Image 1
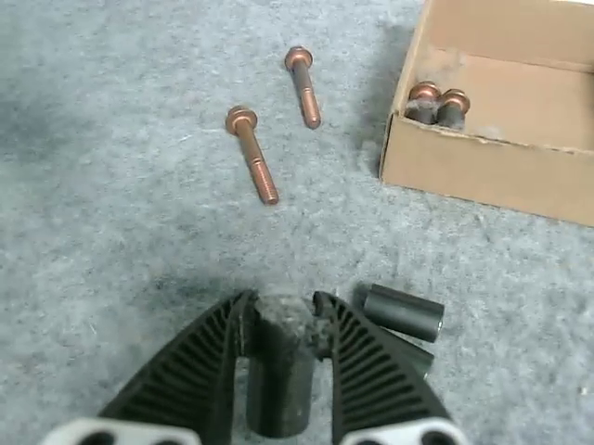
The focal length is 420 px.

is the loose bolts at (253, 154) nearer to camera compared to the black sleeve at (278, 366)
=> no
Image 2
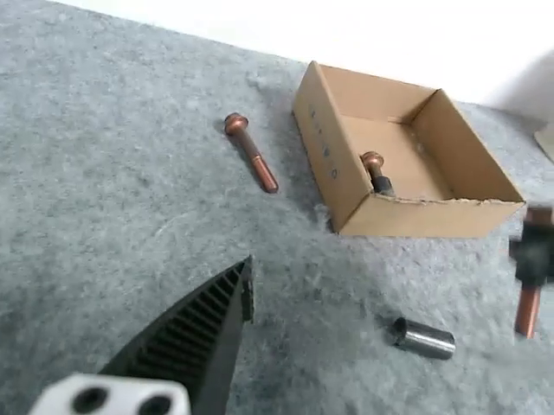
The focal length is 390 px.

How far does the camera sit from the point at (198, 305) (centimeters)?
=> 10.4
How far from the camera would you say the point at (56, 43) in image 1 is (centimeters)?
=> 34.1
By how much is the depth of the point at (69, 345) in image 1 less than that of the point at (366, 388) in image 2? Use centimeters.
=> 3.2
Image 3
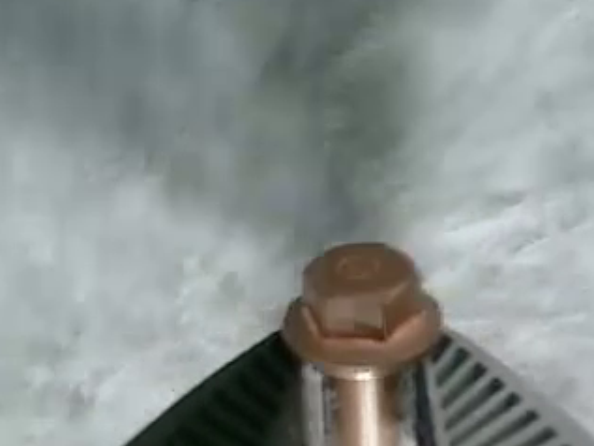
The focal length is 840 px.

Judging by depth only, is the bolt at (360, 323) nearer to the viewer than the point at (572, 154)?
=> yes
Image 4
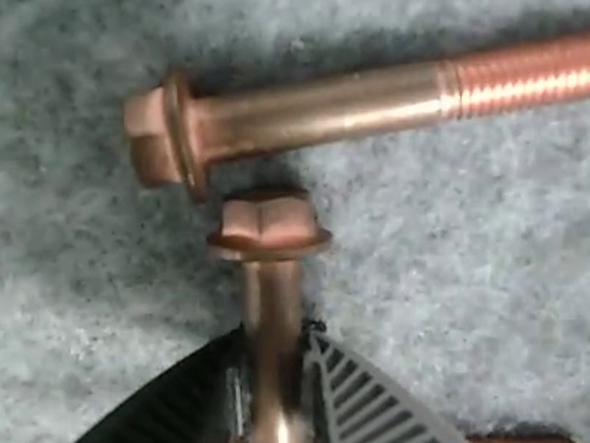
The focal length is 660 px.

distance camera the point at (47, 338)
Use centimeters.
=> 12.3
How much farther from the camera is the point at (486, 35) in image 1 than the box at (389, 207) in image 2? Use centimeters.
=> 4.3
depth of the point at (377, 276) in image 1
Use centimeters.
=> 20.5
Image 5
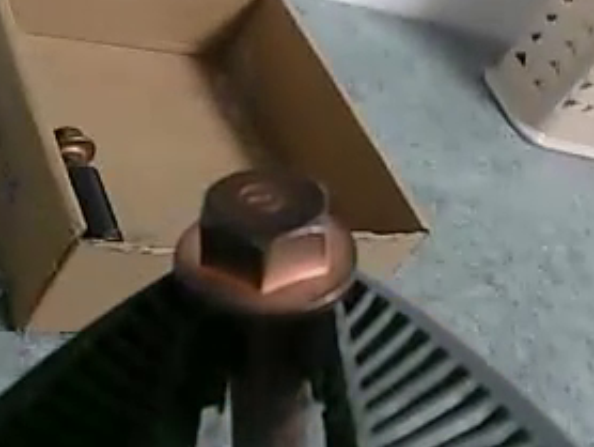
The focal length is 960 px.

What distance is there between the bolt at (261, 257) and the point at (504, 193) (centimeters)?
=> 43.1
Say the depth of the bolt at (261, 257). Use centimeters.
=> 11.0
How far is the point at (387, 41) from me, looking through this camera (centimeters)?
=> 58.3
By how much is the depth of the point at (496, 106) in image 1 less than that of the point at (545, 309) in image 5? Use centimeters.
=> 18.1
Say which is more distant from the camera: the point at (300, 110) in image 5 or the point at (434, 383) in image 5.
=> point at (300, 110) in image 5
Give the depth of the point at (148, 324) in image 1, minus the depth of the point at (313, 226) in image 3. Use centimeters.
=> 5.1
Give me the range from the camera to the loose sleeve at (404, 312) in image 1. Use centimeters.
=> 17.9
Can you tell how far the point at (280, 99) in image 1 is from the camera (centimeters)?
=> 29.3
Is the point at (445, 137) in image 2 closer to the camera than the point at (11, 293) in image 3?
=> no
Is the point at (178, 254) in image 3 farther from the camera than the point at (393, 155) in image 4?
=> yes
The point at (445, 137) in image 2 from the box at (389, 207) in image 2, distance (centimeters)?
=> 16.3
